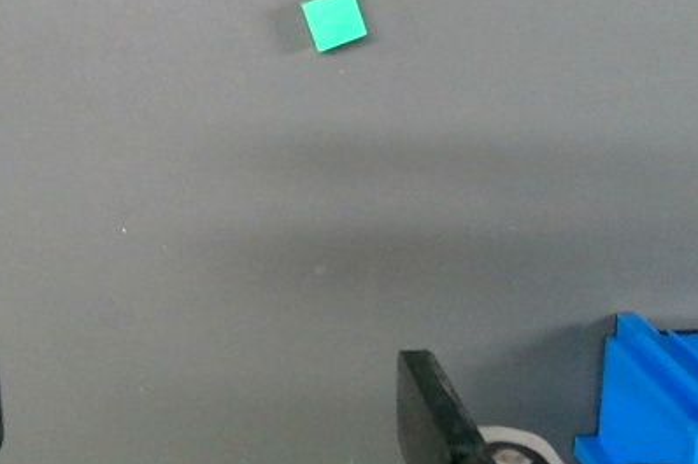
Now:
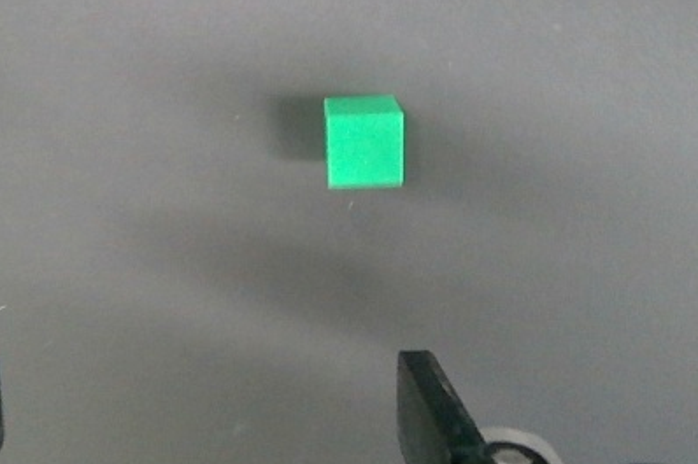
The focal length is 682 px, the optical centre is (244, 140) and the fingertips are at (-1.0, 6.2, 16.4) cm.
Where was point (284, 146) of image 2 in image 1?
[278, 45]
